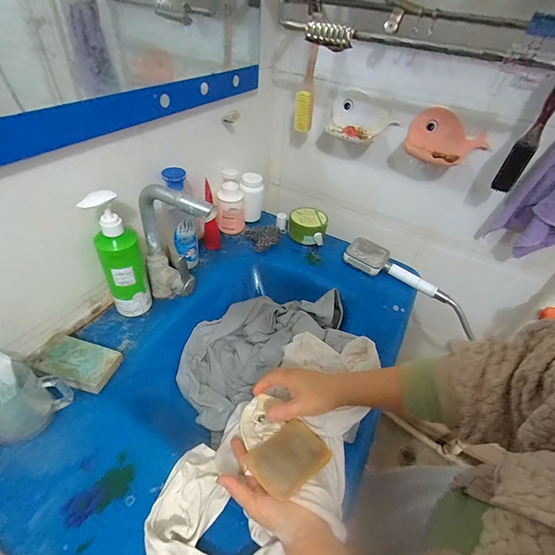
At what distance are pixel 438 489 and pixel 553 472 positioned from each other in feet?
1.012

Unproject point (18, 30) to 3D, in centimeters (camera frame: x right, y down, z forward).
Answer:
(-78.9, -75.1, 95.4)

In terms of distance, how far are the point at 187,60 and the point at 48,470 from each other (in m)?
0.949

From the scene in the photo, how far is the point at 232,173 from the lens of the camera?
2.351 feet

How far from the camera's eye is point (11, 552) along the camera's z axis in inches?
13.58

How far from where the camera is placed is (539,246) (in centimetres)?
64.2

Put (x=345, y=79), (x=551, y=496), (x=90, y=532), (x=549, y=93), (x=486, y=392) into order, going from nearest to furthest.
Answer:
(x=551, y=496) < (x=486, y=392) < (x=90, y=532) < (x=549, y=93) < (x=345, y=79)

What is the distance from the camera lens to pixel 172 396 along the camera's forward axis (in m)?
0.552

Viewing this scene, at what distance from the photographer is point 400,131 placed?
703 millimetres

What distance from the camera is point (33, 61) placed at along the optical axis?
1005 millimetres

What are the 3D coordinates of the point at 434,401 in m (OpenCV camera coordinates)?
(0.180, 0.143, 0.360)

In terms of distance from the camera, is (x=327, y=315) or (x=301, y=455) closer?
(x=301, y=455)

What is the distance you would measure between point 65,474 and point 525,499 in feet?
1.624

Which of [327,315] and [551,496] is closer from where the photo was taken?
[551,496]

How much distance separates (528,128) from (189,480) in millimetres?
802

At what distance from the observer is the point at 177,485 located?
395mm

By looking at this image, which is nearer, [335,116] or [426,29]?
[426,29]

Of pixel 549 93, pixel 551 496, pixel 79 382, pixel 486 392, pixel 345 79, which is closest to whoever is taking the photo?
pixel 551 496

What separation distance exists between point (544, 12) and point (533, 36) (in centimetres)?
2.9

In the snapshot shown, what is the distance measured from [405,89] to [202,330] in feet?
2.141

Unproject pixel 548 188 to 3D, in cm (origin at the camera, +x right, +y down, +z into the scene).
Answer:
(52.0, -17.2, 60.1)

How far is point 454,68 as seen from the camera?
586 millimetres

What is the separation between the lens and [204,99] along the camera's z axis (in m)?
0.591
